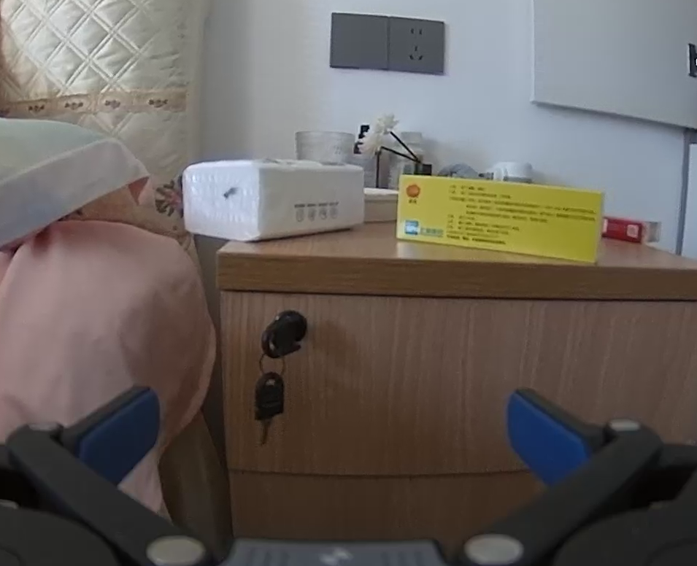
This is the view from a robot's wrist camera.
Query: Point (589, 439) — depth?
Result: 0.098 m.
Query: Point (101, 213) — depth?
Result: 0.546 m.
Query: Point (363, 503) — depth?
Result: 0.394 m.
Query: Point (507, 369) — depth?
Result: 0.375 m.
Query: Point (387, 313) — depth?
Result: 0.361 m.
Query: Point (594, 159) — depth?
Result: 0.801 m.
